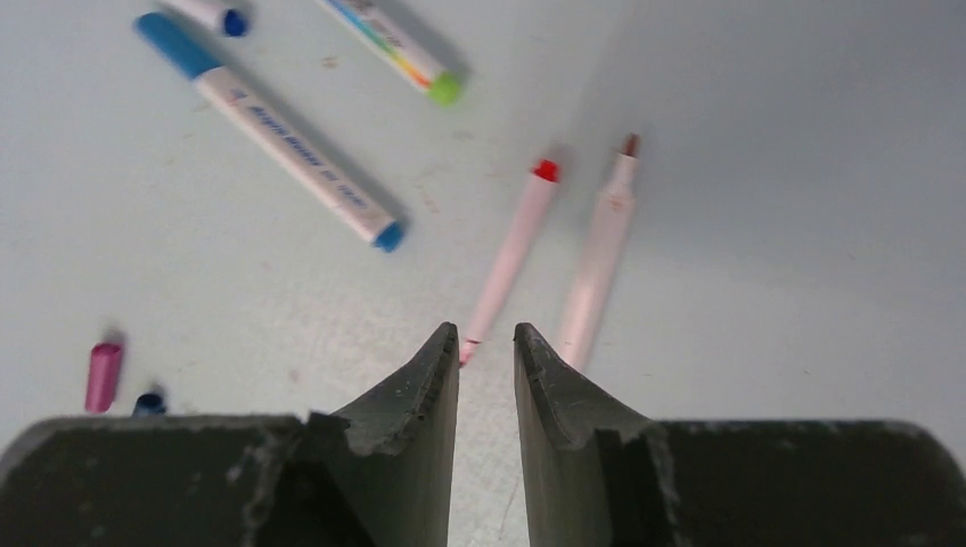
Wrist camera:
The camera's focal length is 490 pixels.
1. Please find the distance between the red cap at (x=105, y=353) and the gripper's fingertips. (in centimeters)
Approx. 20.4 centimeters
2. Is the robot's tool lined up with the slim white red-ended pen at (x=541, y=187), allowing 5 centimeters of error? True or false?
True
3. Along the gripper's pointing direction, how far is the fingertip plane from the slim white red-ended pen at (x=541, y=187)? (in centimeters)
Approx. 4.5 centimeters
